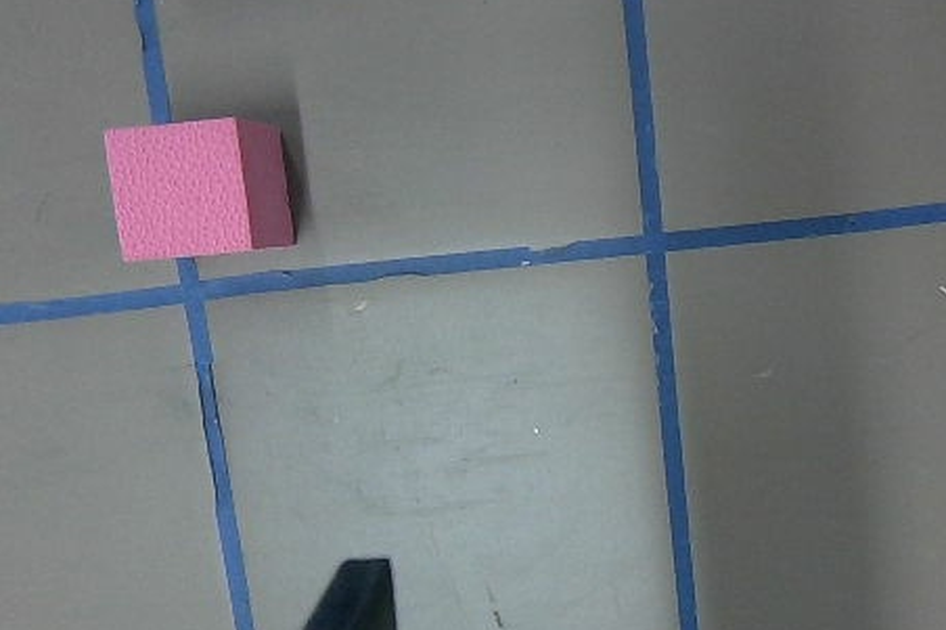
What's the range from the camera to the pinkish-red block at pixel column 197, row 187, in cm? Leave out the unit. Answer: 43.7
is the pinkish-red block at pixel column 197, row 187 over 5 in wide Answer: No
